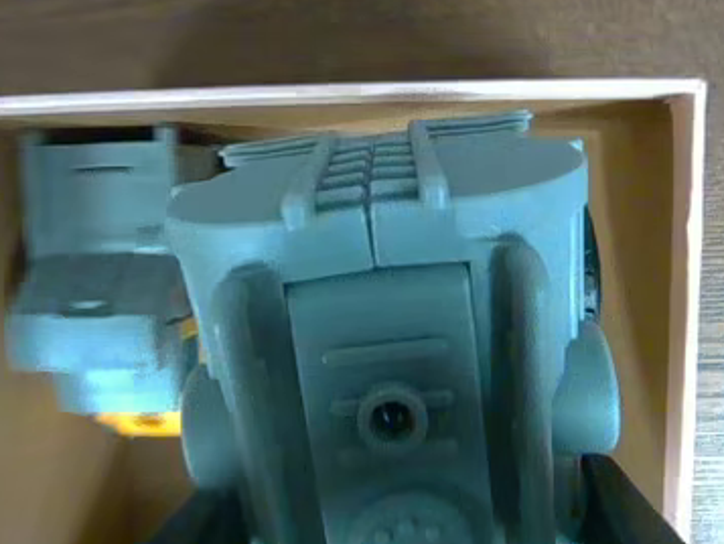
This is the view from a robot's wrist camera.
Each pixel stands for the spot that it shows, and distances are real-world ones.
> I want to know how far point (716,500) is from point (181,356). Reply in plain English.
The segment joining point (716,500) and point (181,356) has a length of 7.8 in.
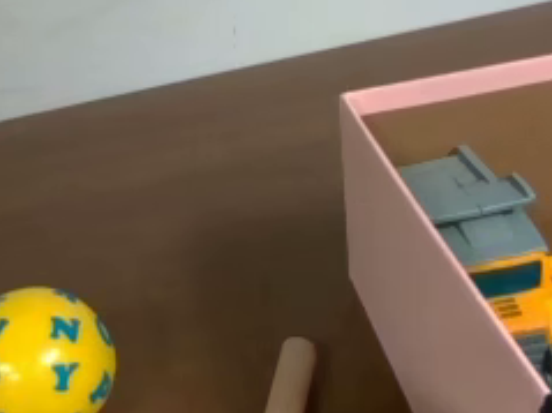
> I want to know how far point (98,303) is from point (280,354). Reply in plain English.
The segment joining point (98,303) and point (280,354) has a length of 4.4 in.
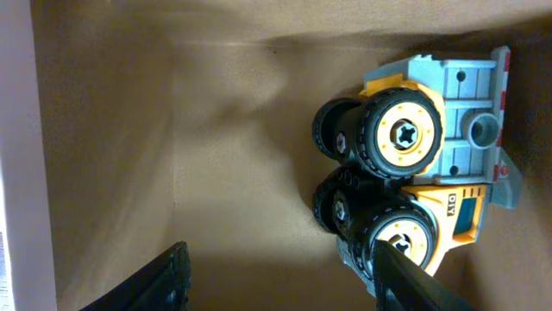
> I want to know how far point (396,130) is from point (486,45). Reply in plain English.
The segment joining point (396,130) and point (486,45) has a length of 3.5 in.
